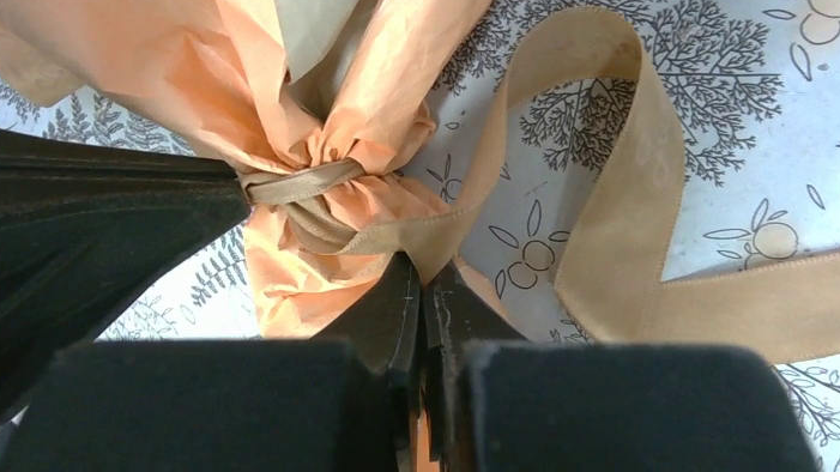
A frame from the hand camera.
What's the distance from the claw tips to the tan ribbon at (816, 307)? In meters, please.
About 0.100 m.

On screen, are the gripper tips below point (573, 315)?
No.

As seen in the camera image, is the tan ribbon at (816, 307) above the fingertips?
No.

